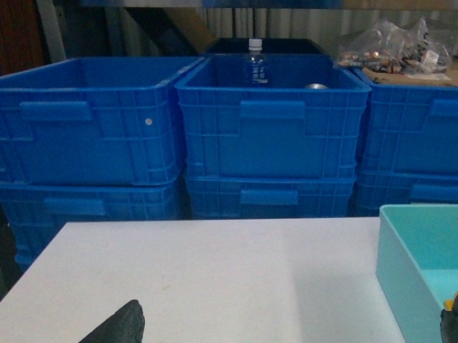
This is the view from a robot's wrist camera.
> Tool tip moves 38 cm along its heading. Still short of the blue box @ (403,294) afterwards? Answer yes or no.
no
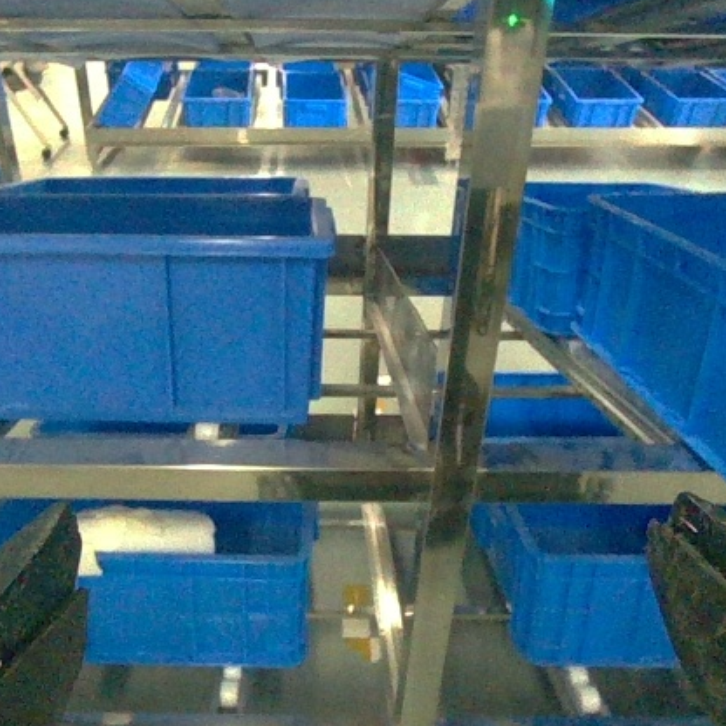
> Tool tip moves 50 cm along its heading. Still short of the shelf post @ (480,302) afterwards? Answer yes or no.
no
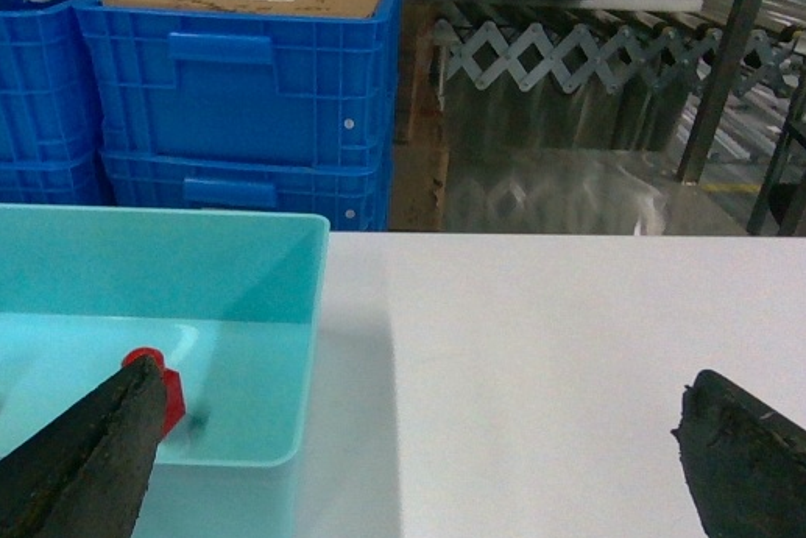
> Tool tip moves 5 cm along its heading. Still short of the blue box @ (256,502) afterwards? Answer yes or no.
yes
